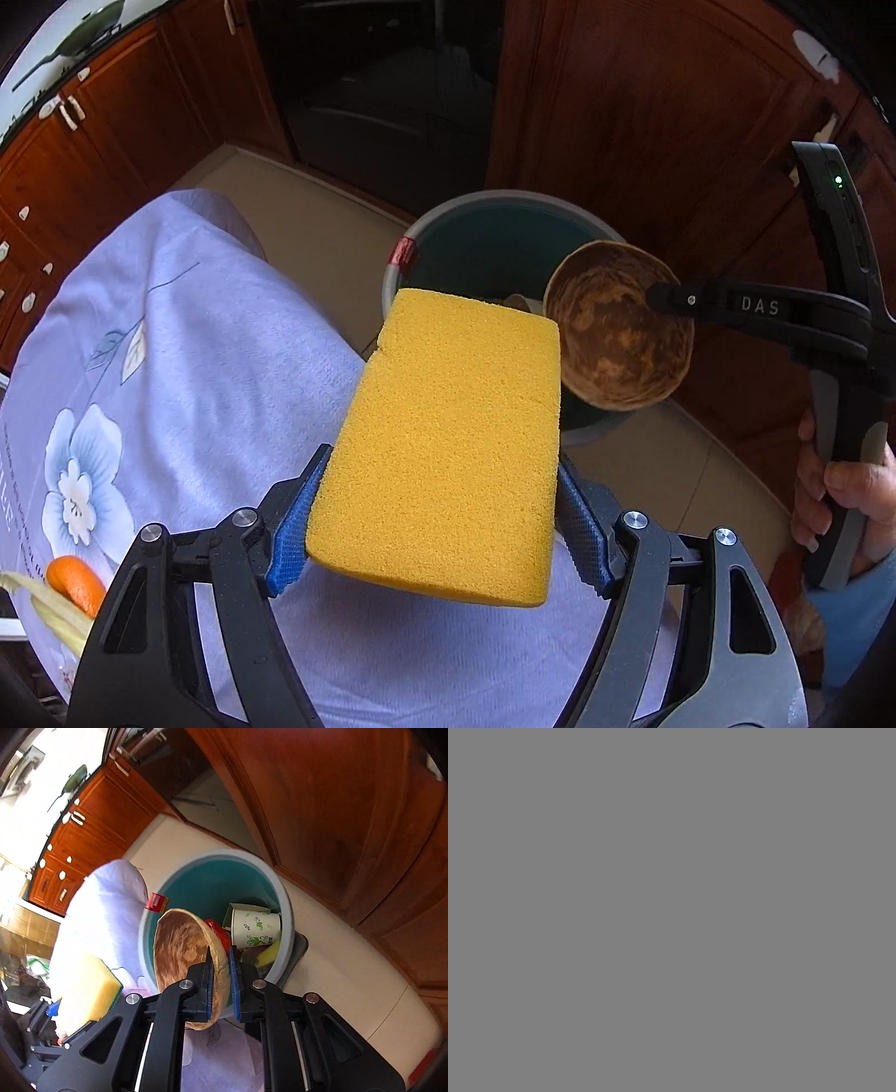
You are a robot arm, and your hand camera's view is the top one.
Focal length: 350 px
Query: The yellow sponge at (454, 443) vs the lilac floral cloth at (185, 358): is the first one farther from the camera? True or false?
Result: False.
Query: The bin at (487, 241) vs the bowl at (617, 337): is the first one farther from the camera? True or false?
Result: True.
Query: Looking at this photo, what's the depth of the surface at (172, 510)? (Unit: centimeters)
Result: About 13.8 cm.
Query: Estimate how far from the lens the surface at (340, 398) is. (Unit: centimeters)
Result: About 16.6 cm.
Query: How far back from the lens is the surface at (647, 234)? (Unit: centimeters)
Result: About 37.2 cm.
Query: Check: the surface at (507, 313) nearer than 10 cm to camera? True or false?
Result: False.
